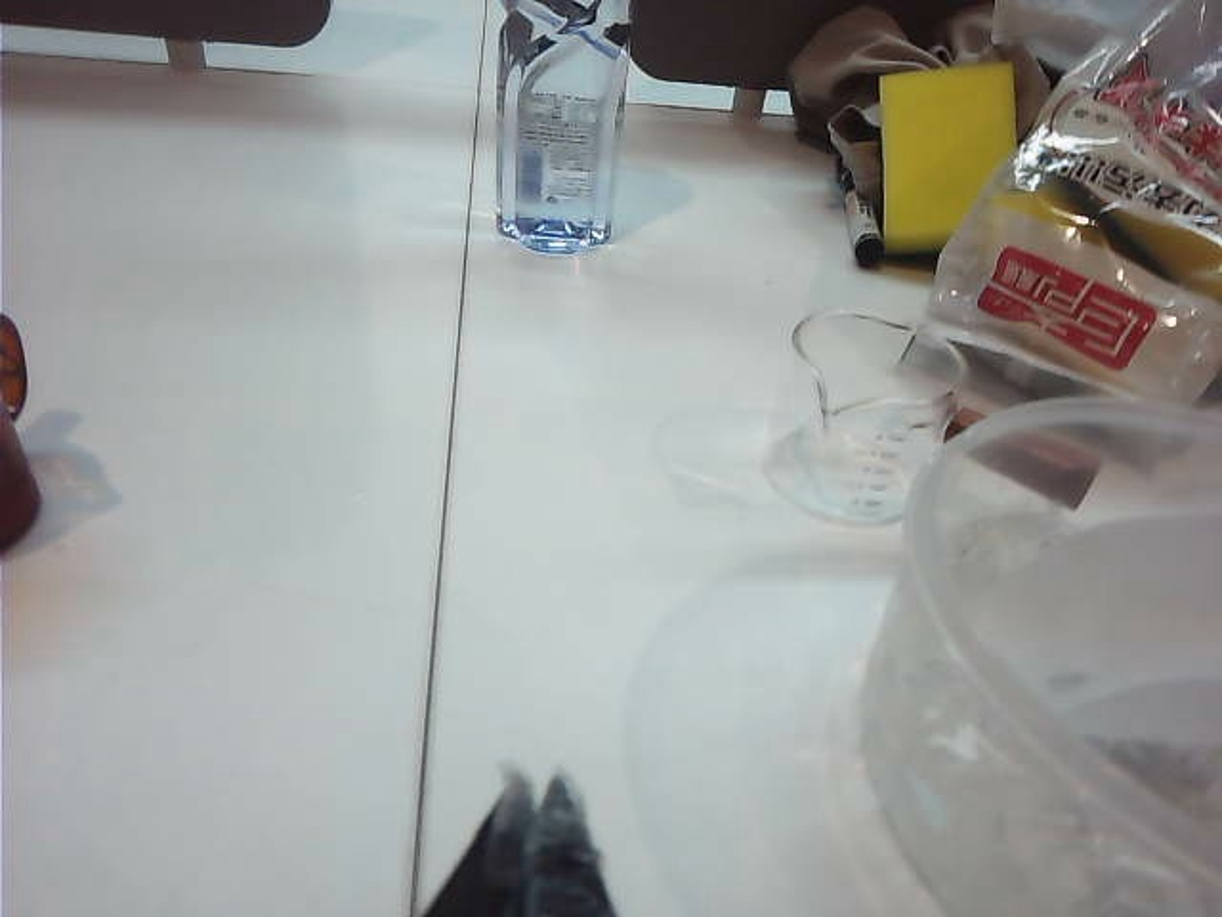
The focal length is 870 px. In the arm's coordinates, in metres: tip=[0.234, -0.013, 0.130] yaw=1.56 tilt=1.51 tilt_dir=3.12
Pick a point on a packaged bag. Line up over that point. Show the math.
Packaged bag: pixel (1089, 230)
Spot straight below the gripper: below the image
Gap right in the image: about 0.192 m
Gap up in the image: about 0.280 m
Image right, in the arm's axes = (cos(yaw), sin(yaw)) = (cos(1.56), sin(1.56)) = (0.011, 1.000)
Image up, in the arm's axes = (-sin(yaw), cos(yaw)) = (-1.000, 0.011)
Move = gap right * image right + gap up * image up = 0.192 * (0.011, 1.000) + 0.280 * (-1.000, 0.011) = (-0.278, 0.195) m
New position = tip + move = (0.234, -0.013) + (-0.278, 0.195) = (-0.044, 0.182) m
Length of the move = sqrt((-0.278)^2 + 0.195^2) = 0.340 m
Lined up before the move (within 0.02 m)? 0.340 >= 0.02, so no
